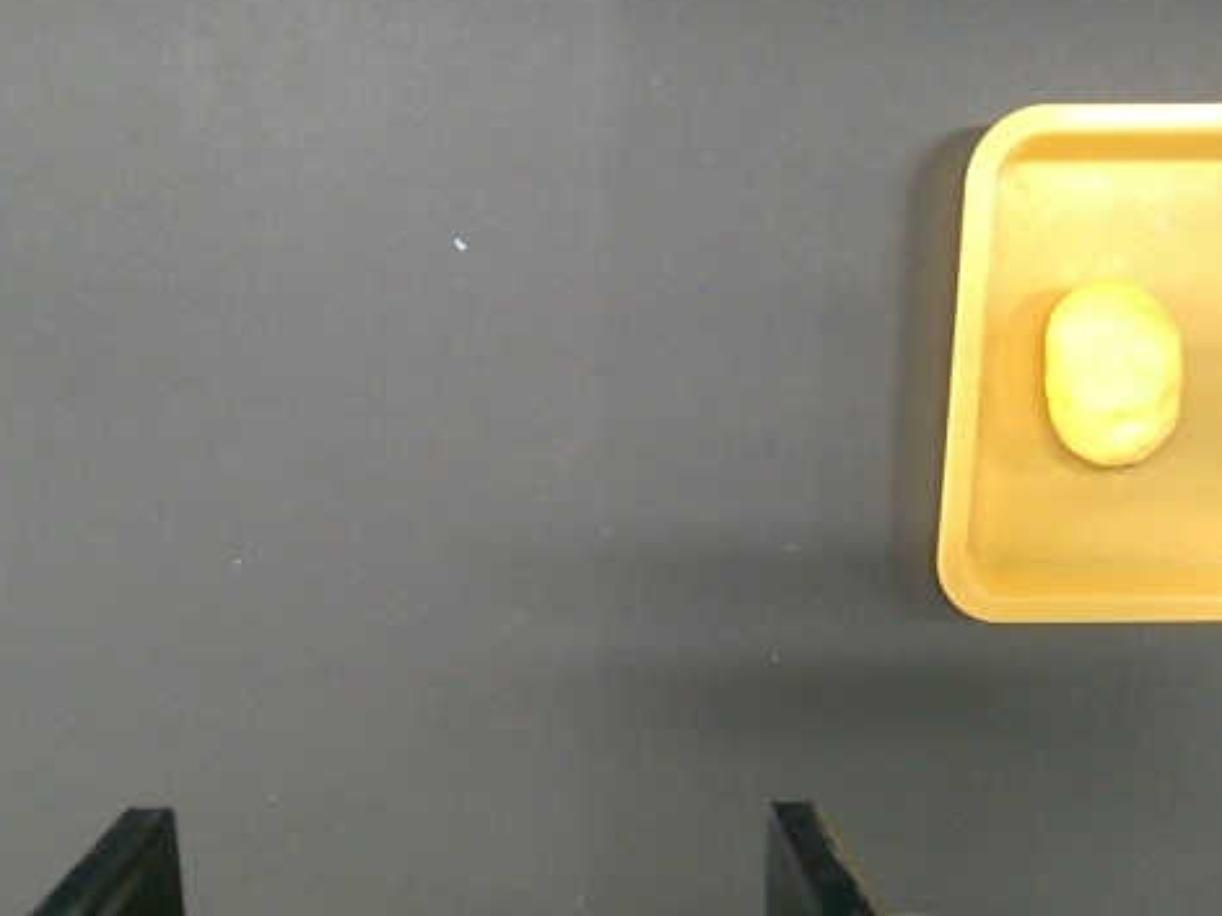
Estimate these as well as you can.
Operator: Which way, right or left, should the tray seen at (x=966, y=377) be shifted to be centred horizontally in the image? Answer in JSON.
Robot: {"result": "left"}
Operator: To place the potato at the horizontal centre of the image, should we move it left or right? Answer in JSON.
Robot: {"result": "left"}
